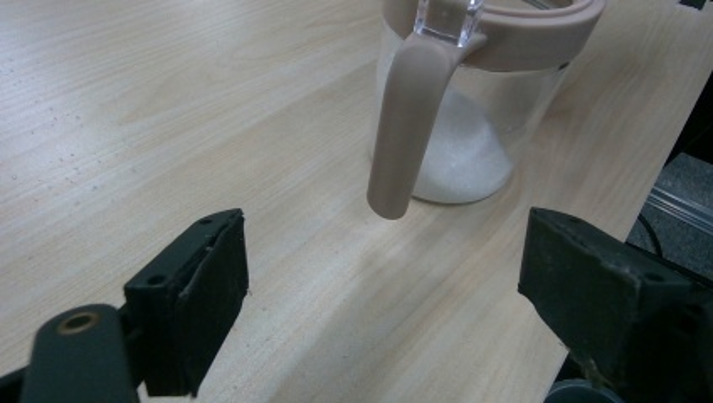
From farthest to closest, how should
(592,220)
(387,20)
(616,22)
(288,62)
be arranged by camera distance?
1. (616,22)
2. (288,62)
3. (592,220)
4. (387,20)

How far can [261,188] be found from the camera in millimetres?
184

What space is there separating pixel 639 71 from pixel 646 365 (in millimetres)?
316

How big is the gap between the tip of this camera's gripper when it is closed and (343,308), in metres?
0.05

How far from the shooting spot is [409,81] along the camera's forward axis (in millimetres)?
106

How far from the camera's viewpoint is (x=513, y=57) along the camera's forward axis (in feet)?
0.39

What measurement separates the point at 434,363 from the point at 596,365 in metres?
0.07

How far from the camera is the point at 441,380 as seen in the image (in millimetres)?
133

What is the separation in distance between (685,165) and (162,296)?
1.46 m

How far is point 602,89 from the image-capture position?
0.877ft

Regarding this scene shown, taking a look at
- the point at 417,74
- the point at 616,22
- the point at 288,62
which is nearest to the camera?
the point at 417,74

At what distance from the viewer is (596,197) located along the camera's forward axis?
7.78 inches

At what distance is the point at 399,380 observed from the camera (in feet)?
0.43

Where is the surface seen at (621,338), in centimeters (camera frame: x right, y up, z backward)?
(4.7, -2.4, -6.4)

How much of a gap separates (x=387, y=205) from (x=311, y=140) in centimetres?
8.6

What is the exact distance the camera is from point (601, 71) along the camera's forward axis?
285 millimetres

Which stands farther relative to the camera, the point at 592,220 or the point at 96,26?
the point at 96,26

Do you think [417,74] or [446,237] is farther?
[446,237]

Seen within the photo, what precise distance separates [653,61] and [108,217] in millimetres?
406

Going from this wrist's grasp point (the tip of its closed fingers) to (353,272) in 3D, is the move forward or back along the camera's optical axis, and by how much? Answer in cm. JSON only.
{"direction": "forward", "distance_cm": 4.5}

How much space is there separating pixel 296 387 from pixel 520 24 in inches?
5.53

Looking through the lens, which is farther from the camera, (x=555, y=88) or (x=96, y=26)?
(x=96, y=26)

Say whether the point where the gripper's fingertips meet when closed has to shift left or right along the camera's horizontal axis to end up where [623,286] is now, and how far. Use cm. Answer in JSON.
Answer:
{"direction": "right", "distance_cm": 3.7}

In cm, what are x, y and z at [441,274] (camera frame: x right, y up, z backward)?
(3.7, -3.2, -16.1)

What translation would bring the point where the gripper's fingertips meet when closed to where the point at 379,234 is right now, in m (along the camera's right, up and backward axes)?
(0.001, -0.008, -0.059)

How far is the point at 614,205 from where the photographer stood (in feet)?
0.64

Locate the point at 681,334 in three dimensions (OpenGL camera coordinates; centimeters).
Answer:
(5.3, -2.2, -5.9)
